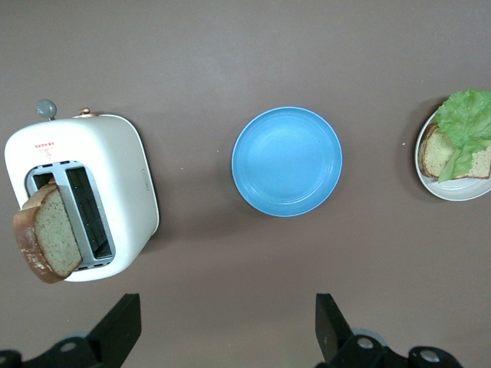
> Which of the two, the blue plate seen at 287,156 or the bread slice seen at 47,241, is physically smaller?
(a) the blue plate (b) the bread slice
b
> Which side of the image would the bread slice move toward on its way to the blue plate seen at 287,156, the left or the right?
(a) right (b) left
a
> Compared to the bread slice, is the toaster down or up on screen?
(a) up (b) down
a
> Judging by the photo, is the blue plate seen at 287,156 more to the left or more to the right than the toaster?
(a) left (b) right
b
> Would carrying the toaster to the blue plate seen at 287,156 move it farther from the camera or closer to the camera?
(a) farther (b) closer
a
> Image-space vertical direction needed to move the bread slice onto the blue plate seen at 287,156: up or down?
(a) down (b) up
b
